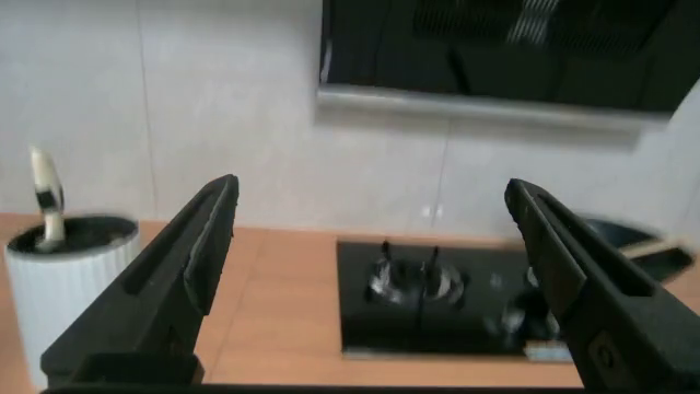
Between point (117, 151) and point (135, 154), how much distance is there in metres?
0.043

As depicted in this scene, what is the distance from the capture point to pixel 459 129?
0.911 meters

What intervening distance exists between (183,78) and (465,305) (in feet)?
2.721

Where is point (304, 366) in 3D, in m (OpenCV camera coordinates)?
(-0.070, 0.274, 0.572)

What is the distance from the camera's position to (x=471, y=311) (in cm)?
74.3

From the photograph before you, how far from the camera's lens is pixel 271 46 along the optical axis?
2.717 ft

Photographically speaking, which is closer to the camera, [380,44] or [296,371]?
[296,371]

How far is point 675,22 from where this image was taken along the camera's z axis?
0.792 metres

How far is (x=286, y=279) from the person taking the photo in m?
0.773

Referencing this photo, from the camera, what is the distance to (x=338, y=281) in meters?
0.787

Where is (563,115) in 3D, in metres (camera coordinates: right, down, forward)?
(0.529, -0.198, 0.868)

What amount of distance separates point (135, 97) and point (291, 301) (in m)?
0.623

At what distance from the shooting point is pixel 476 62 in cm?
80.8

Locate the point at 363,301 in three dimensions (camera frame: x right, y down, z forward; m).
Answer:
(0.032, 0.218, 0.737)

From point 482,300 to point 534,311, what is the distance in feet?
0.349

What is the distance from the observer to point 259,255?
84.2cm

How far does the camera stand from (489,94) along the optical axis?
2.752 ft

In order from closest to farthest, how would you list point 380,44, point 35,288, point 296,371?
point 35,288 → point 296,371 → point 380,44

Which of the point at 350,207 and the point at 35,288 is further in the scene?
the point at 350,207

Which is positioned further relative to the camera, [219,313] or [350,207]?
[350,207]

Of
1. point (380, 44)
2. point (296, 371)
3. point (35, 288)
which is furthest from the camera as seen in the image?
point (380, 44)

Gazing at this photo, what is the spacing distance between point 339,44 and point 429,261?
1.815 feet

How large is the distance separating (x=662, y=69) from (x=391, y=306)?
84.7 cm
